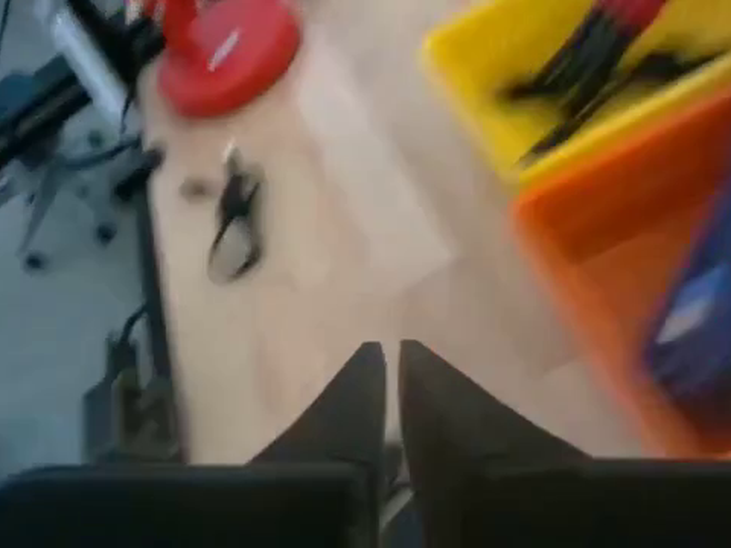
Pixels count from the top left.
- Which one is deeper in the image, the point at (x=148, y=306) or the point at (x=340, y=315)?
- The point at (x=148, y=306).
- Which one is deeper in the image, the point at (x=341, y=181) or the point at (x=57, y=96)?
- The point at (x=57, y=96).
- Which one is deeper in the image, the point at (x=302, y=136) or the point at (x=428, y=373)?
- The point at (x=302, y=136).
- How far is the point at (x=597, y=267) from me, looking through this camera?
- About 23.3 centimetres.
